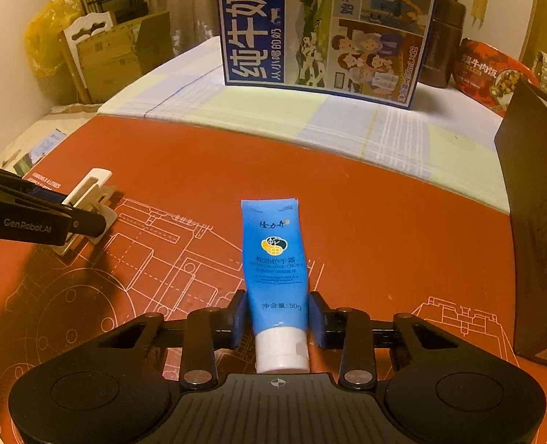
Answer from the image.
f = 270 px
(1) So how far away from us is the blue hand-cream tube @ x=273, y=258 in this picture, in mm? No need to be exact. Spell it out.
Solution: one hundred forty-nine millimetres
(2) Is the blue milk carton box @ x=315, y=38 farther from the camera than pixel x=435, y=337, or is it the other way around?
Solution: the blue milk carton box @ x=315, y=38
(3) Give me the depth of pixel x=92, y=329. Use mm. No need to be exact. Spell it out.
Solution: one hundred fifty millimetres
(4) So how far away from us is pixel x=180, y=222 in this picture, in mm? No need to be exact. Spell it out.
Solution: two hundred eleven millimetres
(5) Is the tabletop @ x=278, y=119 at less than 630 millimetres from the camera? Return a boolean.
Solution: true
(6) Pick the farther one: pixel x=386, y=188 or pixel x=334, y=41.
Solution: pixel x=334, y=41
